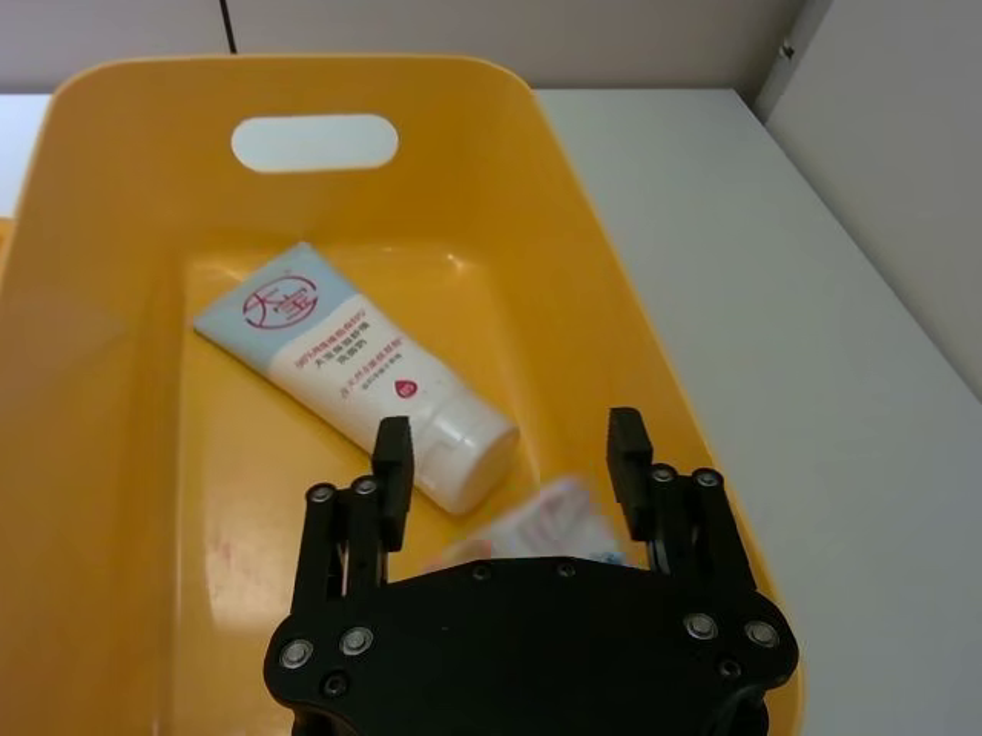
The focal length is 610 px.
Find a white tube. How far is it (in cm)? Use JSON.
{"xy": [350, 373], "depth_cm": 27.0}
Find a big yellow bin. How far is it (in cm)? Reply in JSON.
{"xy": [92, 462], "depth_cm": 21.0}
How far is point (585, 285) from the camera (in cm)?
23.9
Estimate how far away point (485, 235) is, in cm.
34.0
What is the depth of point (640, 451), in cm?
15.9
